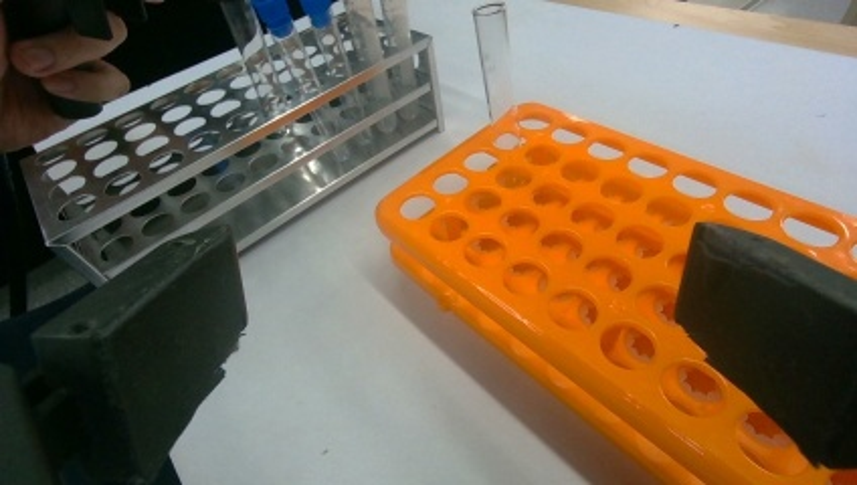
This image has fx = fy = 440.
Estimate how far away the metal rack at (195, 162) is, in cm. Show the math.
Real size ≈ 24.0 cm
Opposite edges: (49, 244), (434, 64)
Size in the image = √((434 - 49)² + (244 - 64)²) = 425 px
Distance = focal length × real size / size in the image = 440 × 24.0 / 425 = 24.8 cm
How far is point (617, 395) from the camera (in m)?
0.141
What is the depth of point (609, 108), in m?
0.328
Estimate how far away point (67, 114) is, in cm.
25.8
